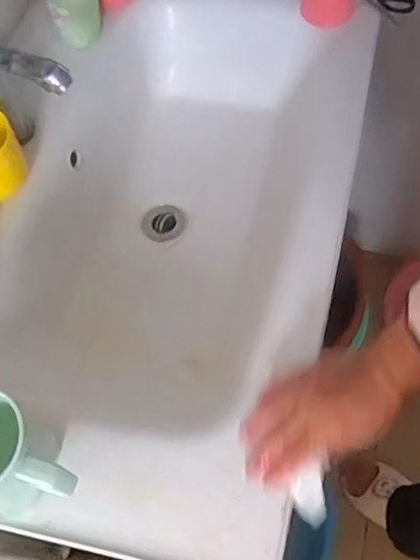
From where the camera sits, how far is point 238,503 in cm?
47.6

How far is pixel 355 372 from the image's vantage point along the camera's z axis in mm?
462

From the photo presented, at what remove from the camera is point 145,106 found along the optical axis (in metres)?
0.848

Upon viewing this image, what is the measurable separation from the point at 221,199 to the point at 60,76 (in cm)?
33.1

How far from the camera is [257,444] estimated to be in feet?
1.592

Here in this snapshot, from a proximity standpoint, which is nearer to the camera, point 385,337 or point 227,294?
point 385,337

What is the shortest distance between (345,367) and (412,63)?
62.9 centimetres

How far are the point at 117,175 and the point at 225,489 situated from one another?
0.472m

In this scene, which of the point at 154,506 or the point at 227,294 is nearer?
the point at 154,506

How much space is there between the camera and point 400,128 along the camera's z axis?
1.049m

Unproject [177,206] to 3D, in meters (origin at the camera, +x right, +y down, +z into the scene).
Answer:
(-0.044, -0.108, 0.838)

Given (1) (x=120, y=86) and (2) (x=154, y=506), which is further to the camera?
(1) (x=120, y=86)

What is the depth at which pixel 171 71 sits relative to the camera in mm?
865

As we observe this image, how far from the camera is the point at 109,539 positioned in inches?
18.92

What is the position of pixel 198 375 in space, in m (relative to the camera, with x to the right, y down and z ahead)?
(-0.010, 0.105, 0.639)

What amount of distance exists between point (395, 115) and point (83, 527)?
85.9 centimetres

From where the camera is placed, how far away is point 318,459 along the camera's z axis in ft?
1.532

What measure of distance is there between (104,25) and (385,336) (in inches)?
23.43

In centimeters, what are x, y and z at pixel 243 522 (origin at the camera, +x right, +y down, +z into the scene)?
(2.9, 19.5, 47.0)

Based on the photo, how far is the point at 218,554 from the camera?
18.18 inches

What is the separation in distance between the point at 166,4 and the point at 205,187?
27.2cm
